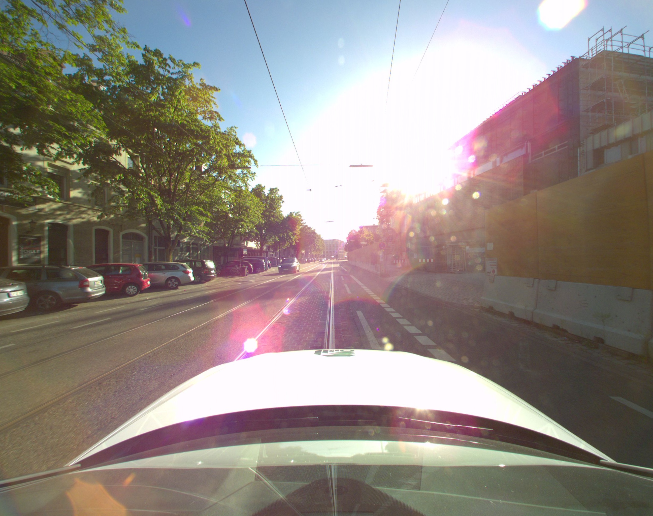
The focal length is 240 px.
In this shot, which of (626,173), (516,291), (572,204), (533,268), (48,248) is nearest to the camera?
(626,173)

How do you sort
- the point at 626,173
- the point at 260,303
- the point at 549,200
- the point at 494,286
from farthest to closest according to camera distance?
the point at 260,303 → the point at 494,286 → the point at 549,200 → the point at 626,173

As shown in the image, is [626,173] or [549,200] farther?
[549,200]

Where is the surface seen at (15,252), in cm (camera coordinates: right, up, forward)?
(-1502, 20, 1165)

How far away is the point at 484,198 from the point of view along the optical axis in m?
33.1

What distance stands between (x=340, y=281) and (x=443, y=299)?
7.59 metres

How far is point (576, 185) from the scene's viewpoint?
186 inches

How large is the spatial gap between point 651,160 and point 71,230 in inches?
880

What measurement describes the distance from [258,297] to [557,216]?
911 centimetres

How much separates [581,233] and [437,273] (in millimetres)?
16787

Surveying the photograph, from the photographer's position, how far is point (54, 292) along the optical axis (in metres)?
8.11

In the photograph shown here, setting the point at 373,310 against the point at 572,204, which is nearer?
the point at 572,204

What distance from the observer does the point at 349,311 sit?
22.7 ft

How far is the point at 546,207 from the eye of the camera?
539 centimetres

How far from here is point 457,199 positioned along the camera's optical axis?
127ft

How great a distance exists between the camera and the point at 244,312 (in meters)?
6.74

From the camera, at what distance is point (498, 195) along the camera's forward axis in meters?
30.9

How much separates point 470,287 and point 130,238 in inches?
909

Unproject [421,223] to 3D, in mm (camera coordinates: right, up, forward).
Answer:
(18402, 6621, 49538)

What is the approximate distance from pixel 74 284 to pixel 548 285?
45.4ft

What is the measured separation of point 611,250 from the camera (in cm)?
415

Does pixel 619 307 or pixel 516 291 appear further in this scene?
pixel 516 291

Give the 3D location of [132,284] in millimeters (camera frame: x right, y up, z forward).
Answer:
(-9052, -1268, 11151)
